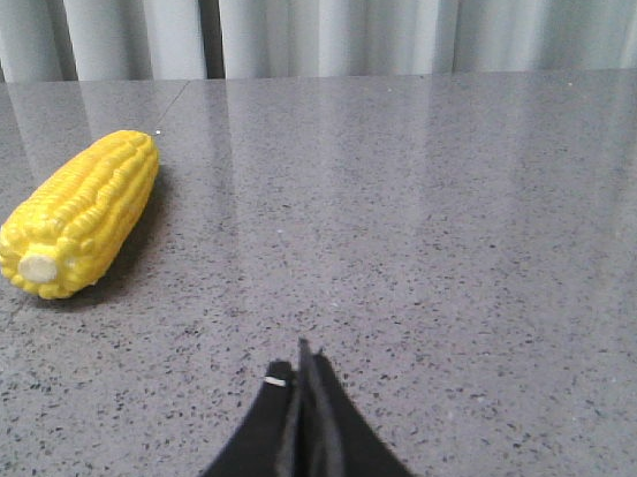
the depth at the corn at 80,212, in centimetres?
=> Roughly 26.4 centimetres
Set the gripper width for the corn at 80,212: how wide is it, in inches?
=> Roughly 2.1 inches
